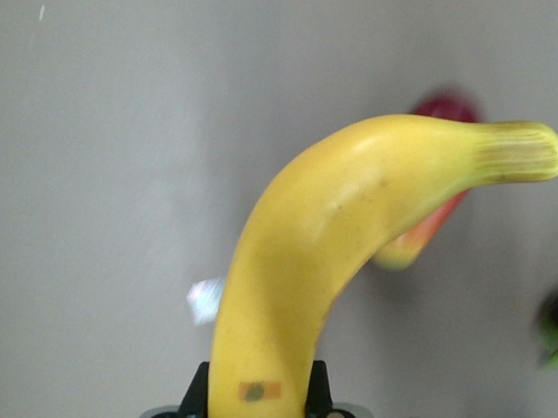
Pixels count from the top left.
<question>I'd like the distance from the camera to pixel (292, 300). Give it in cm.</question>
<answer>11.1 centimeters</answer>
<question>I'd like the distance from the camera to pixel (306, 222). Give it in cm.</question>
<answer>11.0 centimeters</answer>
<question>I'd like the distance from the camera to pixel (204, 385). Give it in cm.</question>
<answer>13.9 centimeters</answer>
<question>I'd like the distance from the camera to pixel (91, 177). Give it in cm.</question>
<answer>30.6 centimeters</answer>
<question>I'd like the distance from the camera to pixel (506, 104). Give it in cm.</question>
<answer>32.7 centimeters</answer>
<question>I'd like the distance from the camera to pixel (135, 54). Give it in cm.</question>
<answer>30.6 centimeters</answer>
